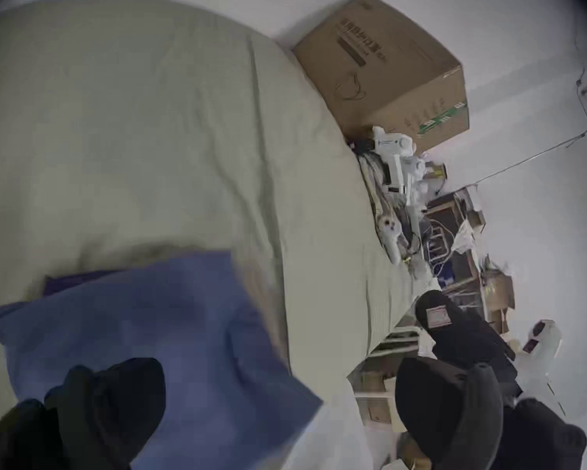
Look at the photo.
Euclidean the shirt near (149, 322)–the point at (333, 142) (cm) ... 60.5
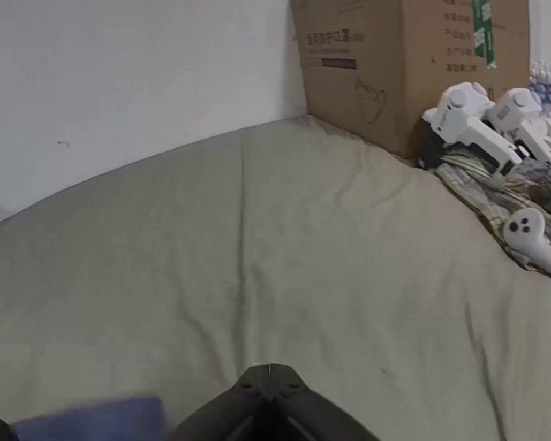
Euclidean the shirt near (89, 432)–the point at (217, 392) (cm) ... 14.0
